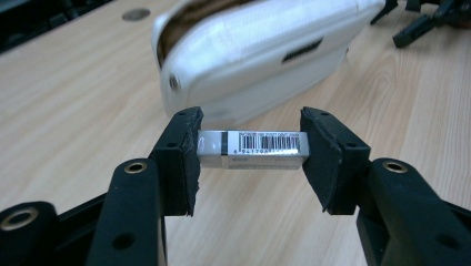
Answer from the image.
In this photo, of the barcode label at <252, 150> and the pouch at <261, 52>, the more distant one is the pouch.
